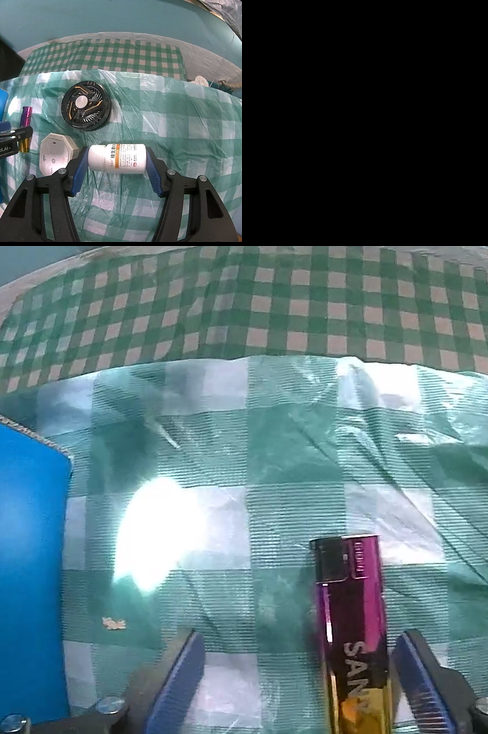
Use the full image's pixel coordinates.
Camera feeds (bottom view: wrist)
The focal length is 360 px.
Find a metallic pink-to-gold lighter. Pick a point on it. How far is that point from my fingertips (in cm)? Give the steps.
Where the fingertips would meet: pixel (295, 632), depth ~ 13.1 cm
Metallic pink-to-gold lighter: pixel (353, 648), depth ~ 11.0 cm
Forward = object depth - fingertip depth = 11.0 - 13.1 = -2.1 cm
Right of the fingertips ~ 1.8 cm
Down from the fingertips ~ 0.0 cm
Total distance = sqrt(forward**2 + right**2 + down**2) = sqrt((-2.1)**2 + 1.8**2 + 0.0**2) = 2.8 cm
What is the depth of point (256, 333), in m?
0.468
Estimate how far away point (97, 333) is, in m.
0.506
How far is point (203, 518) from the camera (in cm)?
12.4
